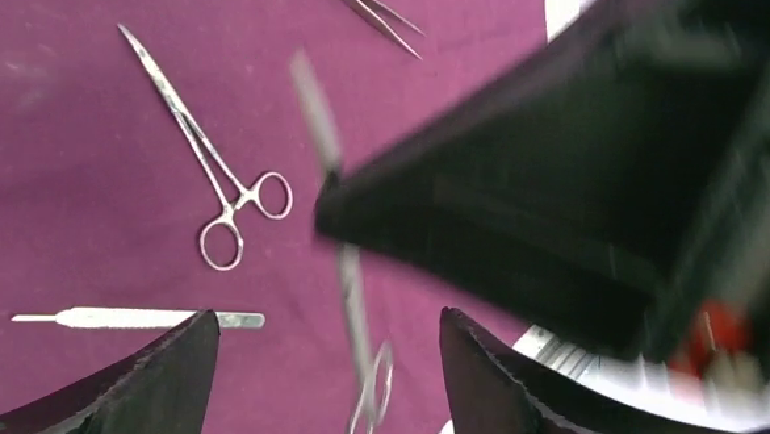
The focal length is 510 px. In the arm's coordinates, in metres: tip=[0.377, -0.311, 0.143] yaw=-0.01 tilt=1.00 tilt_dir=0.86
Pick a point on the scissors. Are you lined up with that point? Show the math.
Scissors: at (249, 195)
Where the gripper would land if lowered straight down: (139, 255)
Error right in the image ≈ 0.060 m
Error up in the image ≈ 0.026 m
Image right, in the arm's axes = (cos(yaw), sin(yaw)) = (cos(-0.01), sin(-0.01)) = (1.000, -0.010)
Image up, in the arm's axes = (-sin(yaw), cos(yaw)) = (0.010, 1.000)
Move = error right × image right + error up × image up = 0.060 × (1.000, -0.010) + 0.026 × (0.010, 1.000) = (0.060, 0.025) m
New position = tip + move = (0.377, -0.311) + (0.060, 0.025) = (0.437, -0.286) m
Distance to move = √(0.060² + 0.025²) = 0.065 m
Lined up (within 0.02 m)? 0.065 ≥ 0.02, so no
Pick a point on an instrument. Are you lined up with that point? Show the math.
Instrument: at (371, 368)
Where the gripper would land if lowered straight down: (139, 255)
Error right in the image ≈ 0.163 m
Error up in the image ≈ -0.104 m
Image right, in the arm's axes = (cos(yaw), sin(yaw)) = (cos(-0.01), sin(-0.01)) = (1.000, -0.010)
Image up, in the arm's axes = (-sin(yaw), cos(yaw)) = (0.010, 1.000)
Move = error right × image right + error up × image up = 0.163 × (1.000, -0.010) + (-0.104) × (0.010, 1.000) = (0.162, -0.106) m
New position = tip + move = (0.377, -0.311) + (0.162, -0.106) = (0.539, -0.417) m
Distance to move = √(0.162² + (-0.106)²) = 0.194 m
Lined up (within 0.02 m)? 0.194 ≥ 0.02, so no
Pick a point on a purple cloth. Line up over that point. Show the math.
Purple cloth: at (70, 195)
Where the gripper would land if lowered straight down: (139, 255)
Error right in the image ≈ -0.028 m
Error up in the image ≈ 0.030 m
Image right, in the arm's axes = (cos(yaw), sin(yaw)) = (cos(-0.01), sin(-0.01)) = (1.000, -0.010)
Image up, in the arm's axes = (-sin(yaw), cos(yaw)) = (0.010, 1.000)
Move = error right × image right + error up × image up = -0.028 × (1.000, -0.010) + 0.030 × (0.010, 1.000) = (-0.028, 0.030) m
New position = tip + move = (0.377, -0.311) + (-0.028, 0.030) = (0.349, -0.281) m
Distance to move = √((-0.028)² + 0.030²) = 0.041 m
Lined up to begin with (within 0.02 m)? 0.041 ≥ 0.02, so no
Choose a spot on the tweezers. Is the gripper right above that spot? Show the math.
Tweezers: at (365, 4)
Where the gripper would land if lowered straight down: (139, 255)
Error right in the image ≈ 0.150 m
Error up in the image ≈ 0.142 m
Image right, in the arm's axes = (cos(yaw), sin(yaw)) = (cos(-0.01), sin(-0.01)) = (1.000, -0.010)
Image up, in the arm's axes = (-sin(yaw), cos(yaw)) = (0.010, 1.000)
Move = error right × image right + error up × image up = 0.150 × (1.000, -0.010) + 0.142 × (0.010, 1.000) = (0.151, 0.140) m
New position = tip + move = (0.377, -0.311) + (0.151, 0.140) = (0.528, -0.171) m
Distance to move = √(0.151² + 0.140²) = 0.206 m
Lined up (within 0.02 m)? 0.206 ≥ 0.02, so no
